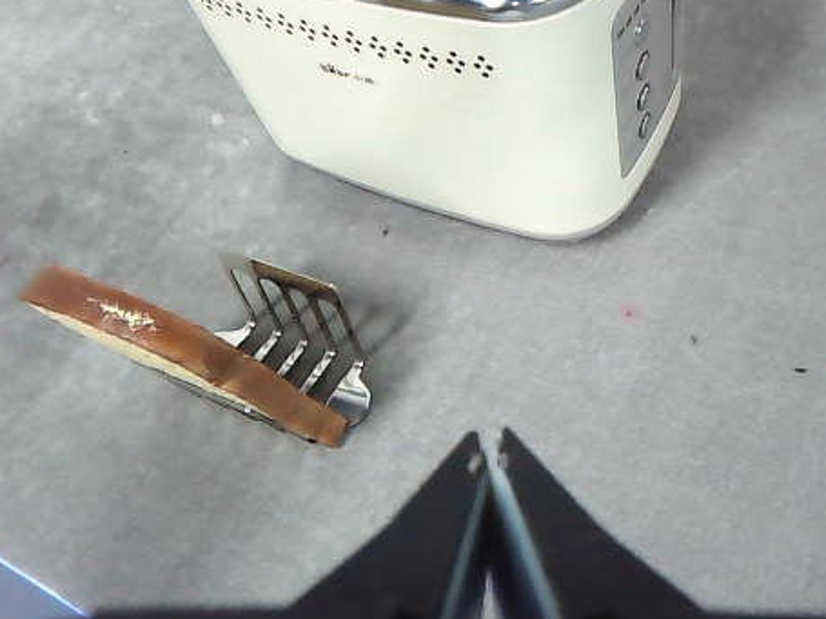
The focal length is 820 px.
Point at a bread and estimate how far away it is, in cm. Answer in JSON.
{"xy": [158, 340], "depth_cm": 30.2}
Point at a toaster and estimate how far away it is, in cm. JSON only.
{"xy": [449, 33], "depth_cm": 34.0}
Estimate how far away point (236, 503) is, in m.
0.426
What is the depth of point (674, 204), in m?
0.474
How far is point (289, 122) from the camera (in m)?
0.471
